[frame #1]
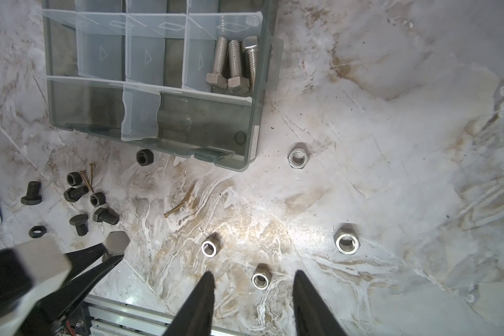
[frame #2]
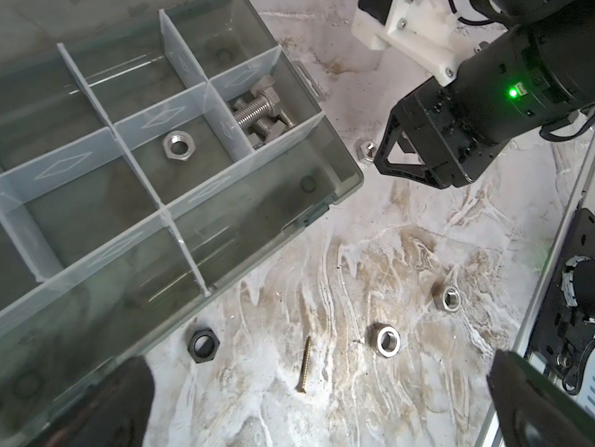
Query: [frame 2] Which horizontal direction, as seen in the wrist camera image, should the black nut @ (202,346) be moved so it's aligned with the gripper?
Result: right
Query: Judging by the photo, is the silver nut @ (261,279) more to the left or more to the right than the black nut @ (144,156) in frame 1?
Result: right
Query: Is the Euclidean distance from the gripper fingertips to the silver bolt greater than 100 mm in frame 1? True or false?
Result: true
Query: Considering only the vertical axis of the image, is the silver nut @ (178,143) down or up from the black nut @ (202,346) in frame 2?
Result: up
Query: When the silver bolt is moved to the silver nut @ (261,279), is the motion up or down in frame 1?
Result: down
